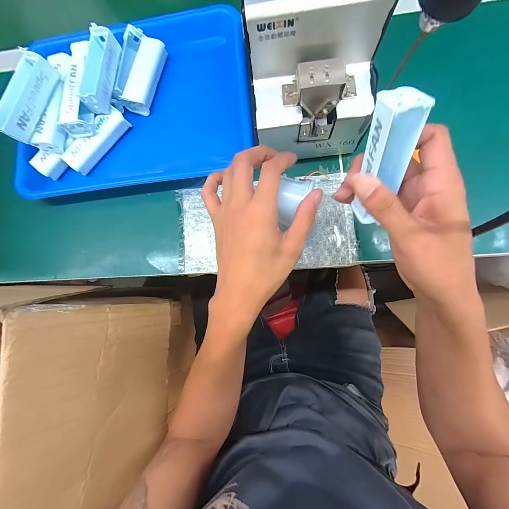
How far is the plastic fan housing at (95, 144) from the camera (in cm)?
33.7
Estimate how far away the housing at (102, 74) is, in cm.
31.7
